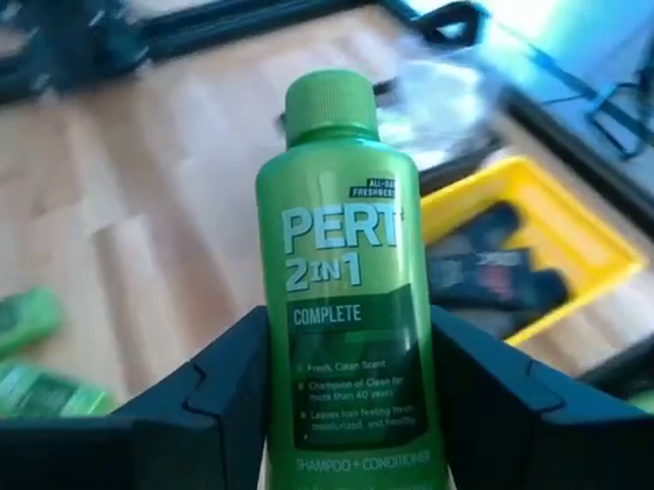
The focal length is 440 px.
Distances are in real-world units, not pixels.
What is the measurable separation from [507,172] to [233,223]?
0.220 meters

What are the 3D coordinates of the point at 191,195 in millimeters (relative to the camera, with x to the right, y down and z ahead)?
(-120, -44, 387)

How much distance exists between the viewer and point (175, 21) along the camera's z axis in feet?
1.736

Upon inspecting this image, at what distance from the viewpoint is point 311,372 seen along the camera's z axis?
3.34 inches

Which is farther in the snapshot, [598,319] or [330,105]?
[598,319]

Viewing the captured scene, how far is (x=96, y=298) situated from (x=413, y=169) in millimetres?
304

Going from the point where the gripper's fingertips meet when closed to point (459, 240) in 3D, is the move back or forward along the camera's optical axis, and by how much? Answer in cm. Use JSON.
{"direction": "forward", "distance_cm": 22.2}

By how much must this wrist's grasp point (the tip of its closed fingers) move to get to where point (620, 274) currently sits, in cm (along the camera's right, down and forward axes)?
(17.5, 0.0, 16.8)

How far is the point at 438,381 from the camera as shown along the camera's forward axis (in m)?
0.090

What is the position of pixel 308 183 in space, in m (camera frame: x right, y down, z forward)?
(-0.004, -0.013, 0.091)

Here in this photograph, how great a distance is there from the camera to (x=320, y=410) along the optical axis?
0.083m

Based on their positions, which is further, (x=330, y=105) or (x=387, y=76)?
(x=387, y=76)

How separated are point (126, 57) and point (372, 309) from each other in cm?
49.7

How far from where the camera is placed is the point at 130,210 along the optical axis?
37.7 centimetres

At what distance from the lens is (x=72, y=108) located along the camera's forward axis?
45.8cm

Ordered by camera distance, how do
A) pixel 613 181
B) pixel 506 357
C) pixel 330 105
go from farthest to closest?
pixel 613 181
pixel 330 105
pixel 506 357

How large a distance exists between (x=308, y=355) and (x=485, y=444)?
0.112 ft

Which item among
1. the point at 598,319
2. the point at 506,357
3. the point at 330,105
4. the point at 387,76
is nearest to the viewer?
the point at 506,357

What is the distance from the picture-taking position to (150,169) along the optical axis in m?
0.406

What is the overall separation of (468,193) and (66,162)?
365 millimetres

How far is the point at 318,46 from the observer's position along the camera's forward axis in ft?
1.710

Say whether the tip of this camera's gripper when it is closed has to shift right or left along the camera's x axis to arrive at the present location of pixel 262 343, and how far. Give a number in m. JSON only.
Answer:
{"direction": "left", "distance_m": 0.019}

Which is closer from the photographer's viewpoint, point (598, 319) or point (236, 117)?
point (598, 319)

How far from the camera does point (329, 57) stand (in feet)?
1.667

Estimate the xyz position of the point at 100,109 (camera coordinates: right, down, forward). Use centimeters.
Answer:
(-24.1, -14.4, 45.6)

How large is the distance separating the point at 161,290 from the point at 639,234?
382 millimetres

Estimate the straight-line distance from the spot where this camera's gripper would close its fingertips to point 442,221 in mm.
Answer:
244
